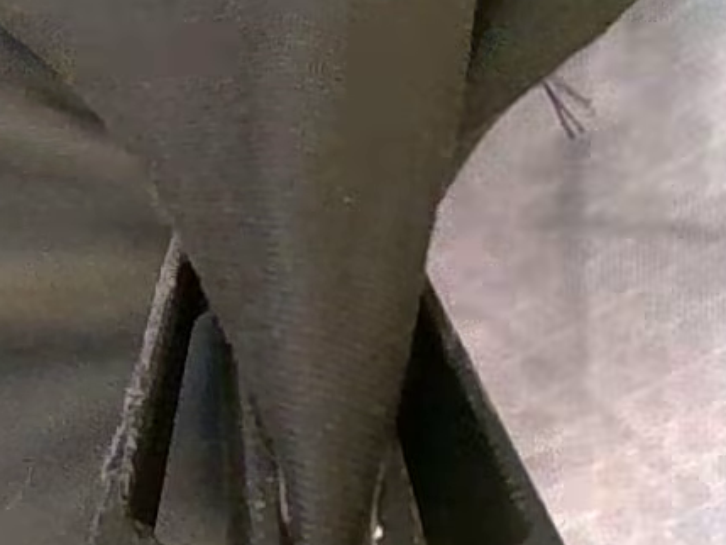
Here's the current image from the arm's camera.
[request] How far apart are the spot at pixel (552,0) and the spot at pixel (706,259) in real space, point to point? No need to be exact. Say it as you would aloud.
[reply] Two inches
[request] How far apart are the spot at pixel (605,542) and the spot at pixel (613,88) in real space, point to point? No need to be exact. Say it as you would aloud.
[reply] Three inches
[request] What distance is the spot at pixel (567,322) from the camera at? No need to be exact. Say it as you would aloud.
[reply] Eight inches
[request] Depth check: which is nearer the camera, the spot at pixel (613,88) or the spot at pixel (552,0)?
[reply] The spot at pixel (552,0)
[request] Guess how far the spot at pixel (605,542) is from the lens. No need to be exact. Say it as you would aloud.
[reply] Eight inches
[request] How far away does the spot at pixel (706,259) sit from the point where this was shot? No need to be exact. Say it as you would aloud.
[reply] Eight inches
